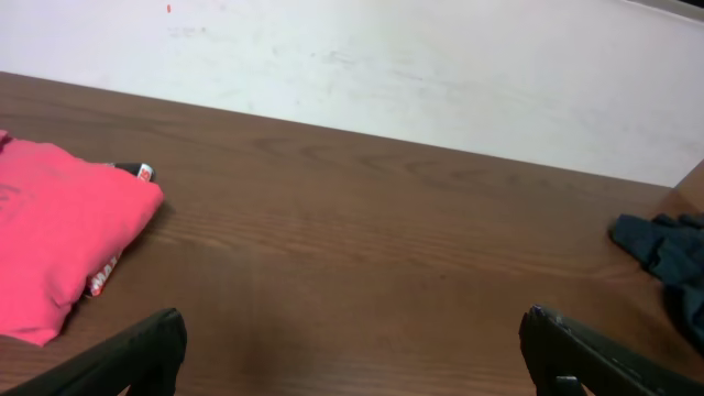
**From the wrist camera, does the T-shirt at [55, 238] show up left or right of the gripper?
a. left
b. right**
a. left

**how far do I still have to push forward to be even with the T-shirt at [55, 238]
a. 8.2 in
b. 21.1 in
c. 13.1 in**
a. 8.2 in

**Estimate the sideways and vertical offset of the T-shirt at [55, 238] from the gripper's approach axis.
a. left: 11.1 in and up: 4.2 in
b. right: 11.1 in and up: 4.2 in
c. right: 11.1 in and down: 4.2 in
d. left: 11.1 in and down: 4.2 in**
d. left: 11.1 in and down: 4.2 in

